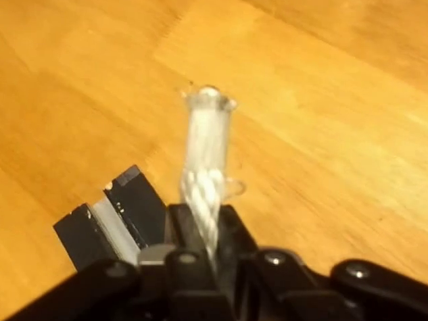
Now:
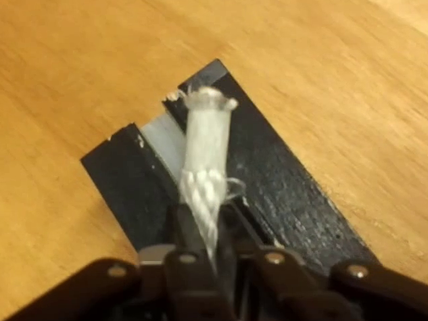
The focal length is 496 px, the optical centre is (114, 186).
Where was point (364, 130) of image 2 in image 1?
[241, 201]
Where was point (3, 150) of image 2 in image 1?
[10, 217]
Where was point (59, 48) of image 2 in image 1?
[49, 148]
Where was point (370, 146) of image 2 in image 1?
[245, 212]
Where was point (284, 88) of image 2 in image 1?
hidden
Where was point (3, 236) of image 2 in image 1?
[7, 276]
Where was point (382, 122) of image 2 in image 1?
[252, 196]
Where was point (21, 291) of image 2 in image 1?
hidden
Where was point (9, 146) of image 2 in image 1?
[14, 214]
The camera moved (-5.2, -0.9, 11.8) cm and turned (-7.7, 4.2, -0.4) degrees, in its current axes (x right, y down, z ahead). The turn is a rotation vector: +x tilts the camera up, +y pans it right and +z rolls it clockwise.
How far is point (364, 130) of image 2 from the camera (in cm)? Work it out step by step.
Same point in image 1: (241, 201)
Lens distortion: small
Corrected for the turn = (241, 201) rotated by (7.7, -4.2, 0.4) degrees = (203, 135)
Parallax in x = 203 - 364 = -161 px
Pixels from centre = 203 - 114 = 89 px
Depth = (focal length * move right - pixels from centre * move ahead) / parallax = (496 * (-5.2) - 89 * 11.8) / (-161) = (-2579.2 - 1050.2) / (-161) = -3629.4 / (-161) = 22.5 cm
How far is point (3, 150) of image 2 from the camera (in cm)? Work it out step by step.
Same point in image 1: (10, 217)
Lens distortion: small
Corrected for the turn = (10, 217) rotated by (7.7, -4.2, 0.4) degrees = (-29, 149)
Parallax in x = -29 - 3 = -32 px
Pixels from centre = -29 - 114 = -143 px
Depth = (focal length * move right - pixels from centre * move ahead) / parallax = (496 * (-5.2) - (-143) * 11.8) / (-32) = (-2579.2 - (-1687.4)) / (-32) = -891.8 / (-32) = 27.9 cm
